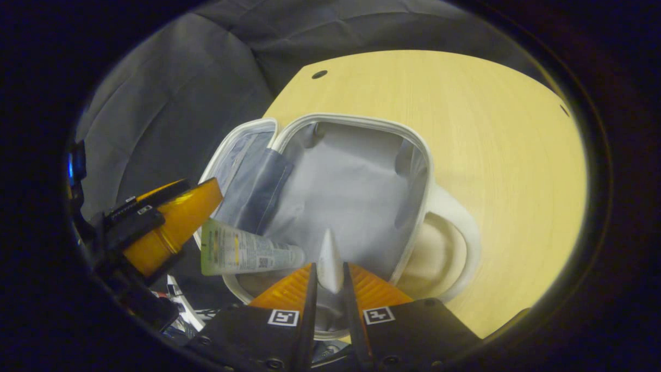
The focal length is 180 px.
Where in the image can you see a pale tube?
[330, 260]

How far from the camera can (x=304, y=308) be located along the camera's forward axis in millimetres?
72

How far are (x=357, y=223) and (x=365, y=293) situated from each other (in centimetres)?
13.6

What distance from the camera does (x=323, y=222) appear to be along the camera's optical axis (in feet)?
0.777

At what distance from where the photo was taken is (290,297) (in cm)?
8.2

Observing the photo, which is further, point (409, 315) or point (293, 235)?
point (293, 235)

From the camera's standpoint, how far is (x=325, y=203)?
0.805 feet

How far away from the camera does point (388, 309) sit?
0.203 ft

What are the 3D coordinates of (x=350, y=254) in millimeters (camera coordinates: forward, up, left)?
(208, -96, -26)

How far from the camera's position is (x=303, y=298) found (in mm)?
82

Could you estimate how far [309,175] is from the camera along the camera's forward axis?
0.865 ft

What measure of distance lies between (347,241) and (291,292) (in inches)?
5.40

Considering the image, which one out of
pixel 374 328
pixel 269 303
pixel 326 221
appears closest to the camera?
pixel 374 328

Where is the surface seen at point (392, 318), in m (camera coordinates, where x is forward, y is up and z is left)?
(0.054, -0.065, -0.029)

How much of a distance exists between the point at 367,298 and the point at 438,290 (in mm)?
146

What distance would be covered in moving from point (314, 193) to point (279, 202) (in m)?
0.058

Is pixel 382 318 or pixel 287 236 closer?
pixel 382 318

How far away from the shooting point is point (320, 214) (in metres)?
0.243
